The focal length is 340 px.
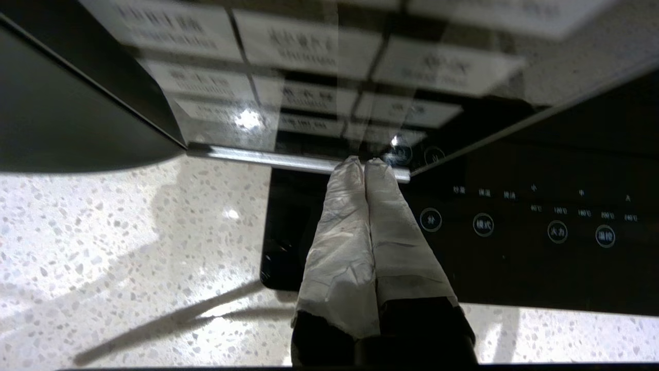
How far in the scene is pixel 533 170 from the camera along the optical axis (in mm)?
202

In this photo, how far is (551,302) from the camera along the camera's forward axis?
194 mm

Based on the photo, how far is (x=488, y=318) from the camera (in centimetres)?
18.9

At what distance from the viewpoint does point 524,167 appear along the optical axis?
0.663ft

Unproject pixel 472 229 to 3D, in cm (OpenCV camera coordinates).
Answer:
(8.2, 2.3, 19.3)

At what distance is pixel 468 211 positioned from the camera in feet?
0.637

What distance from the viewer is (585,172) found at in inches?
8.11

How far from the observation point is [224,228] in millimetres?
186

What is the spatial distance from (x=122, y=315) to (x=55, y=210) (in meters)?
0.066

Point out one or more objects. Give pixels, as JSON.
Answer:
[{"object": "labelled keys", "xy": [308, 51]}]

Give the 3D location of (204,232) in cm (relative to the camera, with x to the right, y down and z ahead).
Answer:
(-7.0, 2.4, 18.4)

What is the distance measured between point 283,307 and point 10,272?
0.466ft

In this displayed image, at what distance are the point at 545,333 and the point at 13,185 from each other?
0.304m

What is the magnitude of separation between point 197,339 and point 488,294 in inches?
6.43

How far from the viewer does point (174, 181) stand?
0.185 meters
